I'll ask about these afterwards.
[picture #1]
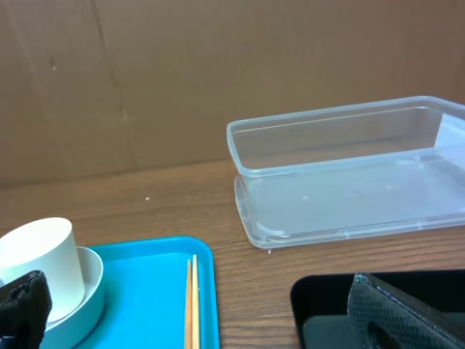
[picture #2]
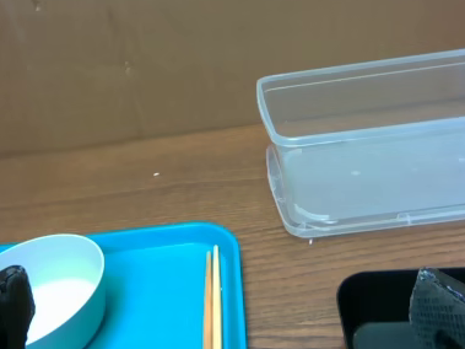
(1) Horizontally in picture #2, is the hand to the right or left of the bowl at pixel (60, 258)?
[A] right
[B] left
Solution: [A]
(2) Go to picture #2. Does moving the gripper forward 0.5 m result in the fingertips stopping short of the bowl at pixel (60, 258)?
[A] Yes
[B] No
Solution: [B]
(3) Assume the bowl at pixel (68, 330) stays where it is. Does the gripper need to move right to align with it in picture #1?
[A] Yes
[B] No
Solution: [B]
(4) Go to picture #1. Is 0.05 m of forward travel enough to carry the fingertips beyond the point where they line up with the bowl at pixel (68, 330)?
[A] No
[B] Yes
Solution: [A]
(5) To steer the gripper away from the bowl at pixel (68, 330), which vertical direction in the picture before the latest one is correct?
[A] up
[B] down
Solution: [A]
